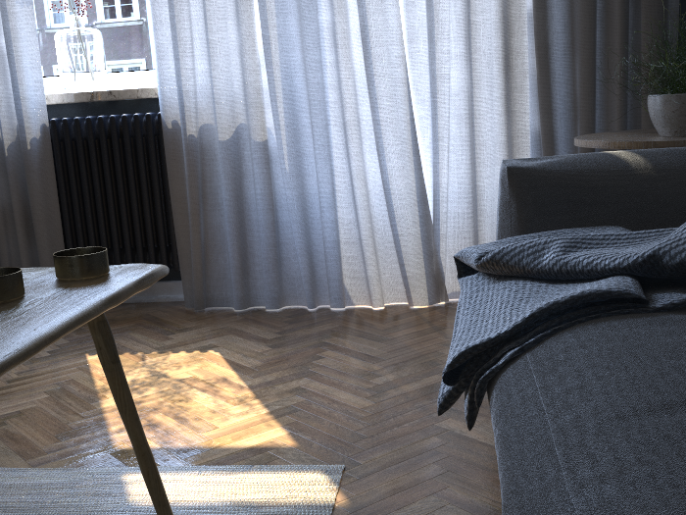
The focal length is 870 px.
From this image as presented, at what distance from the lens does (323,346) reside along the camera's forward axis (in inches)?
107

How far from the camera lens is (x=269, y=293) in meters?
3.22

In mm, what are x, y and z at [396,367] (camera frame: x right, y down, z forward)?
(152, 313, 2466)

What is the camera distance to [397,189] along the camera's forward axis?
307 centimetres

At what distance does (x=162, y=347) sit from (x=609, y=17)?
185 cm

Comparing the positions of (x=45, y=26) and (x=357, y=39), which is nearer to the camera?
(x=357, y=39)

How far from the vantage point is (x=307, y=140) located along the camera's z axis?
10.3 feet

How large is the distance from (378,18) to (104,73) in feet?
3.75

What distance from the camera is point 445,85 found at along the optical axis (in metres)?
3.02

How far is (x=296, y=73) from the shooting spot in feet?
10.2

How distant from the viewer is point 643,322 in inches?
49.1

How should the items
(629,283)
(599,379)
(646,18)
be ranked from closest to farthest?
(599,379) → (629,283) → (646,18)

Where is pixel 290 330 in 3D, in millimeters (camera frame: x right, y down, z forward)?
(-178, 246, 2941)

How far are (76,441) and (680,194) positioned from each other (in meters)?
1.49

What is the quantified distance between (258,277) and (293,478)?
1558 millimetres

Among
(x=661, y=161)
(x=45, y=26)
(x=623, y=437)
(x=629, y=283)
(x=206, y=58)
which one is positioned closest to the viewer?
(x=623, y=437)

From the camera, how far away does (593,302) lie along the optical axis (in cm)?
135

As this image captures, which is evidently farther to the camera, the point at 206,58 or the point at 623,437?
the point at 206,58

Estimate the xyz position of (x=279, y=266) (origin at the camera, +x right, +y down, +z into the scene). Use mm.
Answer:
(-234, 33, 3223)

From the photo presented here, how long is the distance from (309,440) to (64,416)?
0.70 metres

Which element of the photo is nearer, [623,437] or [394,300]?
[623,437]

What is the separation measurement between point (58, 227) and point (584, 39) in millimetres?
2040

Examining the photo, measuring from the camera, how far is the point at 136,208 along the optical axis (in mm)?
3306
